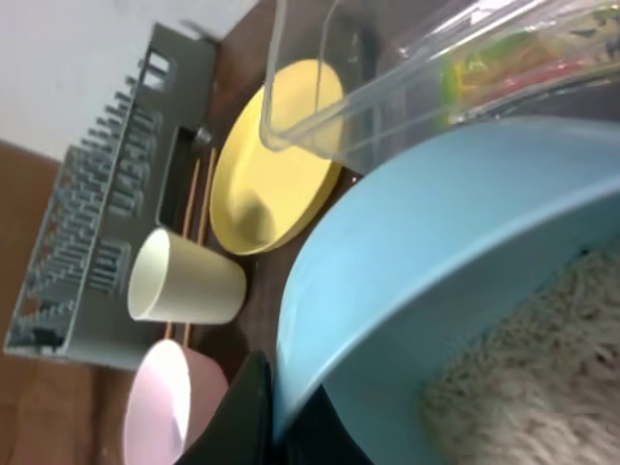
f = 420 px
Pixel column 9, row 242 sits 0.946 meters from the camera.
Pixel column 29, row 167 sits 1.004 meters from the camera.
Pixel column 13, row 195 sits 0.970 meters from the camera.
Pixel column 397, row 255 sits 0.074 meters from the camera.
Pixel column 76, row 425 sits 0.603 meters from the camera.
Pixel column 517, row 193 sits 0.067 meters from the camera.
